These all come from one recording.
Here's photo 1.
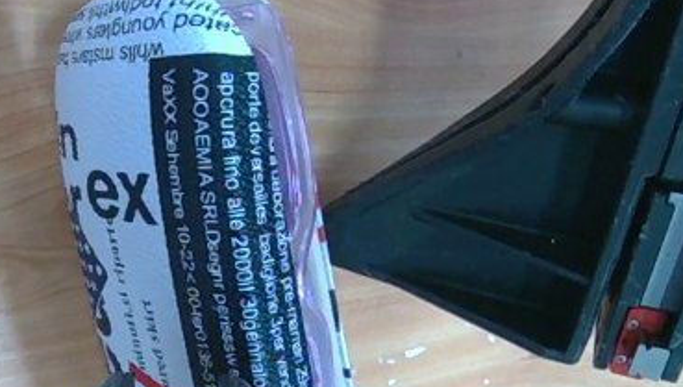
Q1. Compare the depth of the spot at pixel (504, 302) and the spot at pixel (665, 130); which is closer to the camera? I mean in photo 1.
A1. The spot at pixel (665, 130).

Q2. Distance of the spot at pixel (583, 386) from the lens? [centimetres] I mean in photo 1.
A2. Around 34.7 cm.

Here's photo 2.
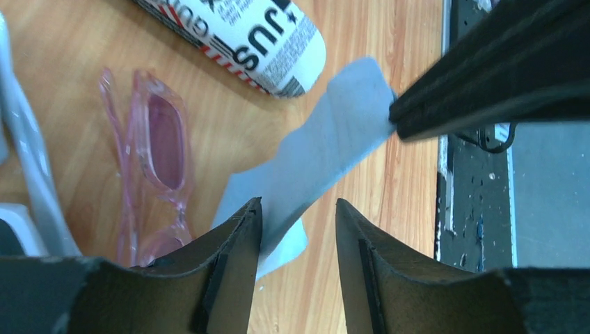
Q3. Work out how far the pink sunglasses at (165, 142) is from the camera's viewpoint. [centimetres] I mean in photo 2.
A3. Around 15.9 cm.

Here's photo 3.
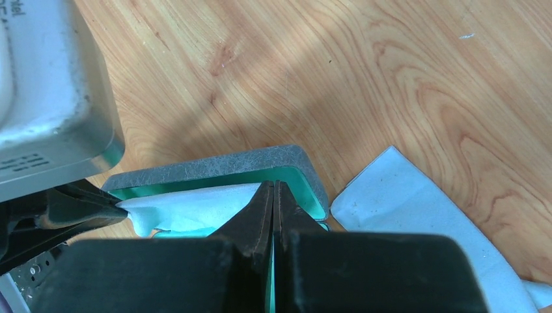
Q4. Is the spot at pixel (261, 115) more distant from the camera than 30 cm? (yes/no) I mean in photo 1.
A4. No.

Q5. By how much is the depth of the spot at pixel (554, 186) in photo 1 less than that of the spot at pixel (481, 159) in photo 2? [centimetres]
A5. 12.7 cm.

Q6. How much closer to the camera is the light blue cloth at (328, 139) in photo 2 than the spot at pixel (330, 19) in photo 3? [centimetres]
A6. 5.9 cm.

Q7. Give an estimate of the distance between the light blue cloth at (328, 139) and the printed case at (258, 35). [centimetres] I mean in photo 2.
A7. Around 9.7 cm.

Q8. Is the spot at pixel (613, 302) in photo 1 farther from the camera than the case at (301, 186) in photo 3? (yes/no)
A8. Yes.

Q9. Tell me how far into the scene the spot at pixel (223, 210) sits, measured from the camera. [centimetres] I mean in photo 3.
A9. Around 17.7 cm.

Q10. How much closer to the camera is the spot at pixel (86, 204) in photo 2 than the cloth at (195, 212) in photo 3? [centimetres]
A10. 3.3 cm.

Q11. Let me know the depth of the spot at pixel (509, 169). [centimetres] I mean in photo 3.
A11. Around 15.9 cm.

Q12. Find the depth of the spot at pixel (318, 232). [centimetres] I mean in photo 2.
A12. Around 21.7 cm.

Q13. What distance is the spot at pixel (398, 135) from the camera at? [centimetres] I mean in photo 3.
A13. Around 17.8 cm.

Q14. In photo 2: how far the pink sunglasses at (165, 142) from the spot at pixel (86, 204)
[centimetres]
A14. Around 5.0 cm.

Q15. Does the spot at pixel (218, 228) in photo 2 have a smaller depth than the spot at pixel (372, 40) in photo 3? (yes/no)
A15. Yes.

